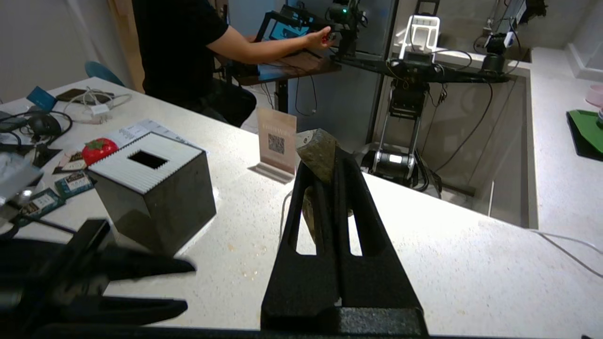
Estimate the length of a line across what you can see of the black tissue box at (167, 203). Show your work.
Real size: about 19.5 cm
Edges: (134, 142), (188, 239)
Size in pixels = sqrt((188 - 134)^2 + (239 - 142)^2) = 111 px
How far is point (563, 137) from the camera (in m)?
0.889
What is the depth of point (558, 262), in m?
0.526
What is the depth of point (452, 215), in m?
0.615
